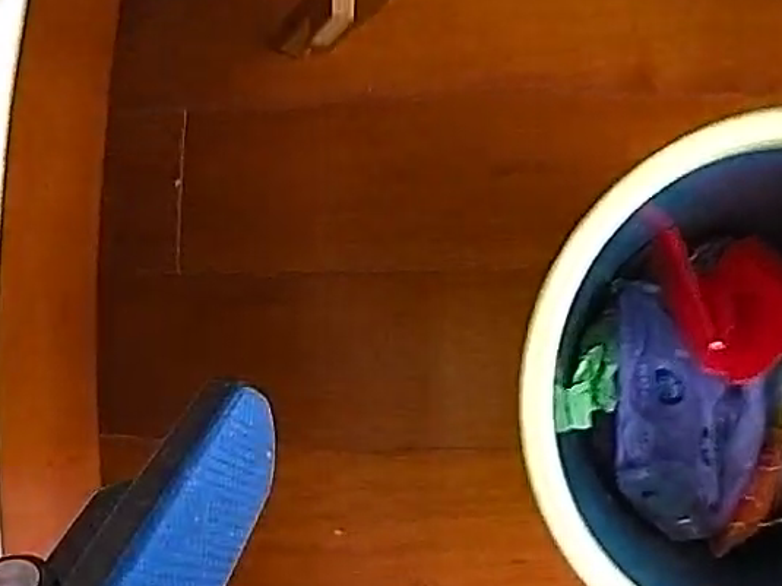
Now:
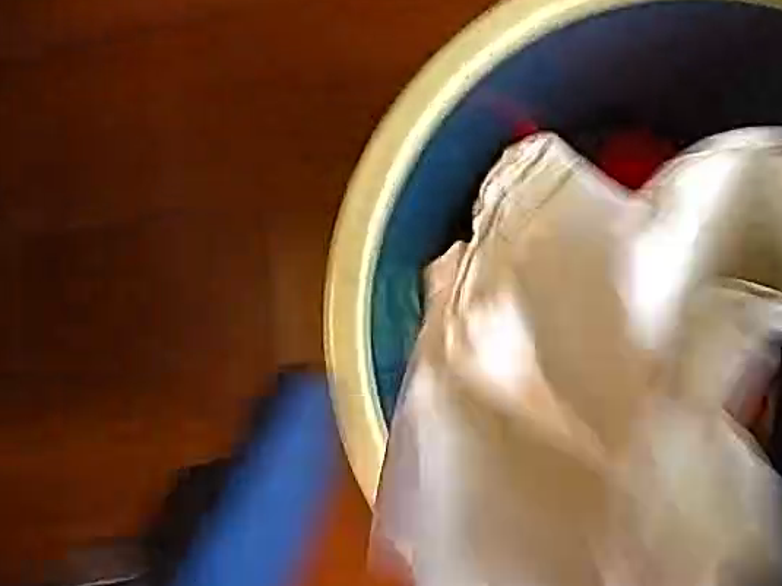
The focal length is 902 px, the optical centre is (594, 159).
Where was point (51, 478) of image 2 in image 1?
hidden
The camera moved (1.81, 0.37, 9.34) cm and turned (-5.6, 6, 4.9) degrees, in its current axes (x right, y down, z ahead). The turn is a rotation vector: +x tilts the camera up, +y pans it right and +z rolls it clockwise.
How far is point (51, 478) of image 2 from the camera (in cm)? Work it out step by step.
Match in image 1: hidden, so can't triangulate
Estimated depth ≈ 43.7 cm
